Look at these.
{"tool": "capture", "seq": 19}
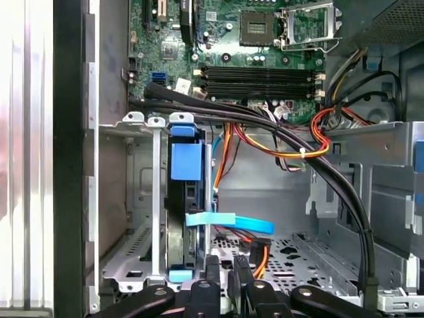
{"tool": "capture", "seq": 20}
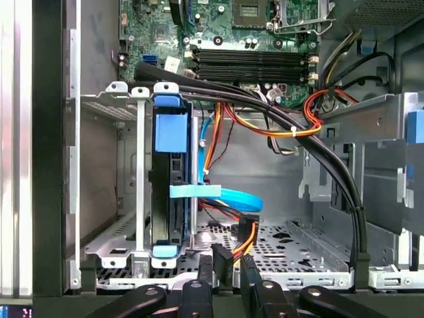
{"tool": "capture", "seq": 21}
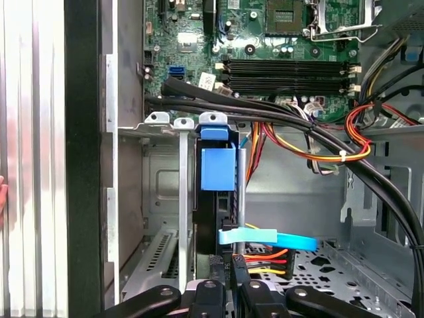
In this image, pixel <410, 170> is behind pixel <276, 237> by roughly 6.4 centimeters.
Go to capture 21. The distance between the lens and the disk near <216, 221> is 16.8 centimeters.
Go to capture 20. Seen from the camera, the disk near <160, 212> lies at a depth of 18.8 centimeters.
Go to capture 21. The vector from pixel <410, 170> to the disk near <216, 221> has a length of 17.6 centimeters.
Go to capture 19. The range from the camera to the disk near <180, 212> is 19.3 centimeters.
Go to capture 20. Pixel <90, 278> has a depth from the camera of 17.3 centimeters.
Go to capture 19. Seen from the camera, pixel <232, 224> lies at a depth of 18.1 centimeters.
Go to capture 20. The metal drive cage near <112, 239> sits 21.5 centimeters from the camera.
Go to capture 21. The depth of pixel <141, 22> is 28.3 centimeters.
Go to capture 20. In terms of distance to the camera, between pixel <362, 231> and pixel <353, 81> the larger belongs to pixel <353, 81>.
